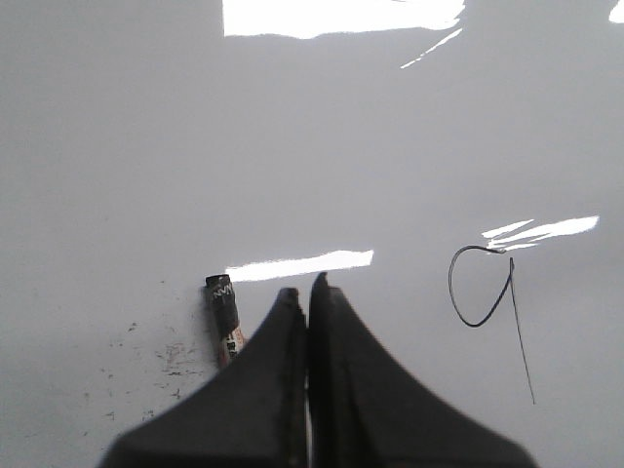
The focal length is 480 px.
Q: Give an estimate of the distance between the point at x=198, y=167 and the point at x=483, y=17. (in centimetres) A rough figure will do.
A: approx. 33 centimetres
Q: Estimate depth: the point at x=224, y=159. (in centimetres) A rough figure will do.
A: approx. 43 centimetres
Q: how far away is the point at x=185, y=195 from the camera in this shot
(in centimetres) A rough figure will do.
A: approx. 42 centimetres
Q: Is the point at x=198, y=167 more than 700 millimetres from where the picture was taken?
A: no
